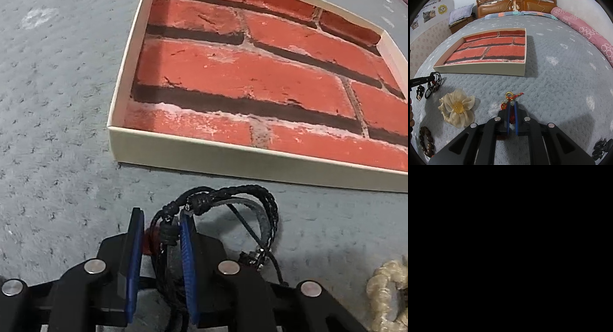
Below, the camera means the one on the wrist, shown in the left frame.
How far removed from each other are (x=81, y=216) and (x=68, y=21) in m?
0.186

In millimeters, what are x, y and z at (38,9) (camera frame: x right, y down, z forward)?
(-164, -161, 203)

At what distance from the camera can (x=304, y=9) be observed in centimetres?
28.5

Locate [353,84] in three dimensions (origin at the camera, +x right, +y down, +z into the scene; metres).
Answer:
(0.164, -0.083, 0.248)

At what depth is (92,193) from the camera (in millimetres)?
140

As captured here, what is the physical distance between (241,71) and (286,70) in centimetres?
4.9

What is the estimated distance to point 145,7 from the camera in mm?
198

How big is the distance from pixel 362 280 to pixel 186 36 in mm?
239

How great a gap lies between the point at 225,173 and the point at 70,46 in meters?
0.160

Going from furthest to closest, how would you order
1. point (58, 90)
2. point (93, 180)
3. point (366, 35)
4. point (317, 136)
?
point (366, 35) → point (317, 136) → point (58, 90) → point (93, 180)

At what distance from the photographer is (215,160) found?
14.4cm

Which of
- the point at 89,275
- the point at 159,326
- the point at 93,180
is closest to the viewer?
the point at 89,275

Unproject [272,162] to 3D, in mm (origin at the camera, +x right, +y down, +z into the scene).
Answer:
(38, -2, 145)

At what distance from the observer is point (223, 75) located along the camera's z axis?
0.203 meters

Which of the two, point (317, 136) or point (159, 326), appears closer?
point (159, 326)

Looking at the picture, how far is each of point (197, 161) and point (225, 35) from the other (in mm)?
146

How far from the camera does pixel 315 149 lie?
19.0 cm

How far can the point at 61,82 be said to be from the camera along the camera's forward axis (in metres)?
0.167

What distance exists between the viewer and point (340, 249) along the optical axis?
160mm

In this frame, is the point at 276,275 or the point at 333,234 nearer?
the point at 276,275

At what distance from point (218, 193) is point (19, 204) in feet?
0.361

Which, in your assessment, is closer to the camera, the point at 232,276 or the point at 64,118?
the point at 232,276

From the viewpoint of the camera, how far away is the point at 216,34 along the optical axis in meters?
0.228
